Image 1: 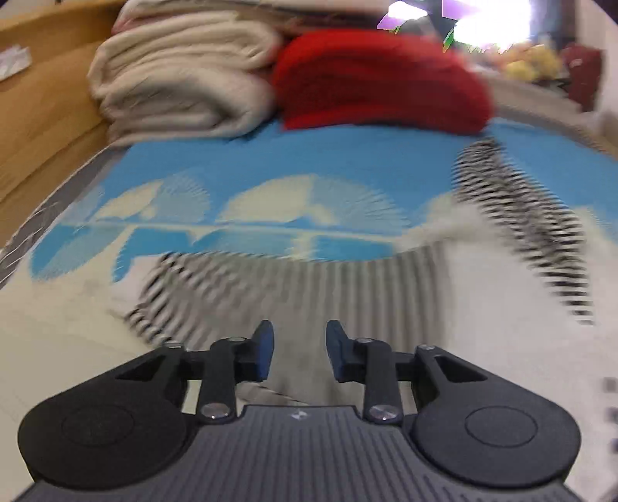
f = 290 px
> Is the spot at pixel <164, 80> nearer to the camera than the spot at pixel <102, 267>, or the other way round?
The spot at pixel <102, 267>.
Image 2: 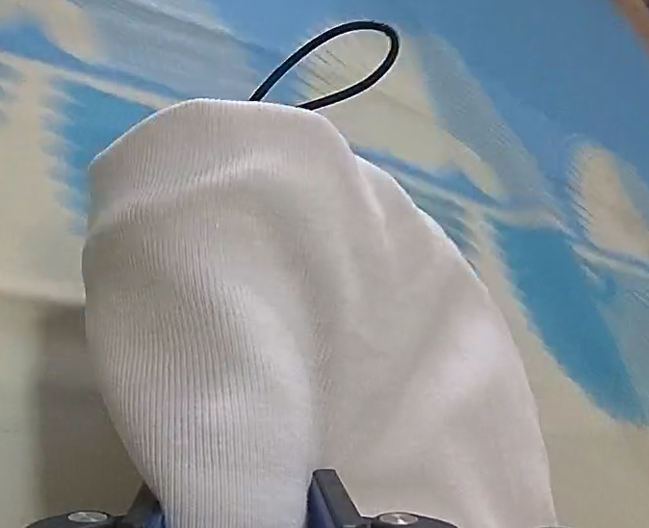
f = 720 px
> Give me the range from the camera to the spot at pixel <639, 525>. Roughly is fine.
17 in.
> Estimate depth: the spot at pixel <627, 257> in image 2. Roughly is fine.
25 in.
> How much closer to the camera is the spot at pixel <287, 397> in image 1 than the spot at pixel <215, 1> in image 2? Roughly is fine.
9 in.
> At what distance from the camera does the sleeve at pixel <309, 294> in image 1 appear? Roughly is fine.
12 in.
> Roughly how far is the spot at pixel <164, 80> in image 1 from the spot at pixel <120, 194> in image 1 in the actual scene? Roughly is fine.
14 in.
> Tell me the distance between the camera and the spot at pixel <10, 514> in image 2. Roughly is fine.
8 in.
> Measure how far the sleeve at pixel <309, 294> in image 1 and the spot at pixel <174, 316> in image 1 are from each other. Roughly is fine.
6 in.
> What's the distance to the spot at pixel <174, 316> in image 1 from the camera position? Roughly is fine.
12 in.
